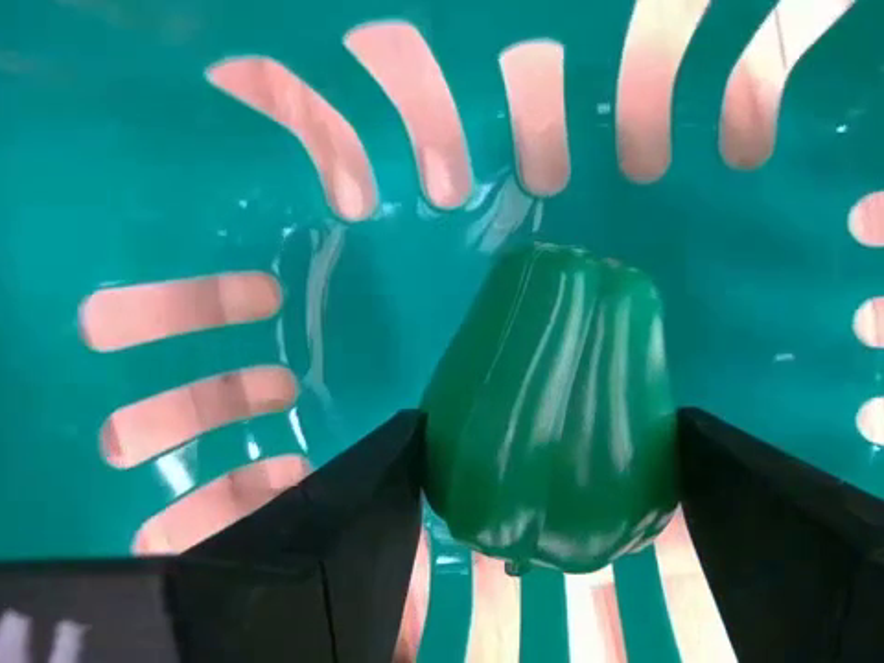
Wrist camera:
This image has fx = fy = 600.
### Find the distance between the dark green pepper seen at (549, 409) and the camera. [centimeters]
9.1 cm

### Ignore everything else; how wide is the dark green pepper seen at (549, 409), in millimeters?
42 mm

